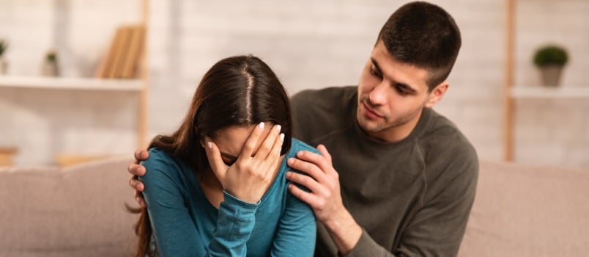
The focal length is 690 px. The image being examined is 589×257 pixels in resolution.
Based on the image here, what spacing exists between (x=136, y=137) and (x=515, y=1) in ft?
6.79

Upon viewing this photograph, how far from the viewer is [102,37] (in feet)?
11.1

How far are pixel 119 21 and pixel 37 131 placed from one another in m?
0.66

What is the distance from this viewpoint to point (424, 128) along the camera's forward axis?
1.75 m

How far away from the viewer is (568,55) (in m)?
3.46

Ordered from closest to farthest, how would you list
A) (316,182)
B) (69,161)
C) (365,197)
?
(316,182)
(365,197)
(69,161)

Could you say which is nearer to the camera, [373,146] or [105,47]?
[373,146]

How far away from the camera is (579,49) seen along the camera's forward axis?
12.0ft

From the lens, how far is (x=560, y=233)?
1.77 m

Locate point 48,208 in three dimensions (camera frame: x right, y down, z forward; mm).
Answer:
(-624, 204, 1757)

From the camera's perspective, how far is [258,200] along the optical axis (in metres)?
1.30

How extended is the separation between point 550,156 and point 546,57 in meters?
0.57

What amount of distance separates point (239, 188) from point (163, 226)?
0.63ft

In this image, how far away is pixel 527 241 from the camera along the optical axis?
1769mm

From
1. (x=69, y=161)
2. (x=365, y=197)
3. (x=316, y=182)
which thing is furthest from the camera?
(x=69, y=161)

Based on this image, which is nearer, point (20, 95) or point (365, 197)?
point (365, 197)

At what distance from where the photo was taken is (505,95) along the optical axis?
3.56 meters

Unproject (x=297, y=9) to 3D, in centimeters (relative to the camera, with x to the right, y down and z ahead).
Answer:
(2, -60, 349)

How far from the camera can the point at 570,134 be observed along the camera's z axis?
3.71 m

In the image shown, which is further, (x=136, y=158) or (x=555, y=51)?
(x=555, y=51)

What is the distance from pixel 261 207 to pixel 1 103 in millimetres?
2371

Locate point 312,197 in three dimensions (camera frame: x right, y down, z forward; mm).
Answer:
(36, 138, 1384)

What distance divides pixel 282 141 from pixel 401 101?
457 mm
